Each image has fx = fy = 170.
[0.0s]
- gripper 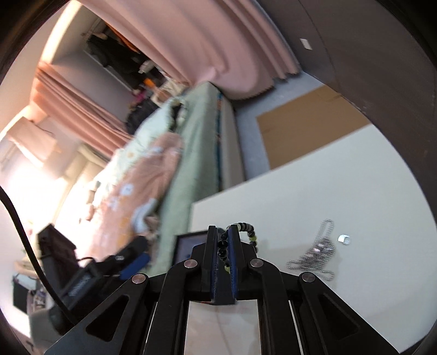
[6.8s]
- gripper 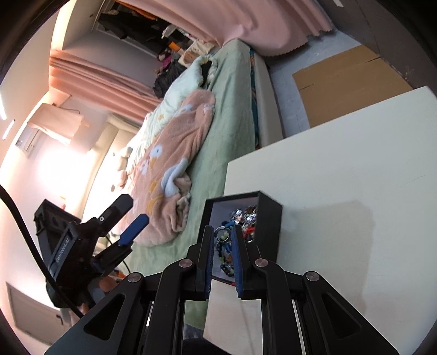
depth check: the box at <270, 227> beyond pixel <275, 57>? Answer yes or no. no
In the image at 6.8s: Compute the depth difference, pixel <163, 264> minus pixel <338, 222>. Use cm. About 26.2 cm.
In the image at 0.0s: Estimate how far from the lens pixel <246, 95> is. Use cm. 131.4 cm.
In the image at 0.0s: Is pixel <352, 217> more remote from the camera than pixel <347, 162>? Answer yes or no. no
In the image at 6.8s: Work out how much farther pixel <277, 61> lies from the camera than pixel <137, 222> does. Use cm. The gap is 90.8 cm.
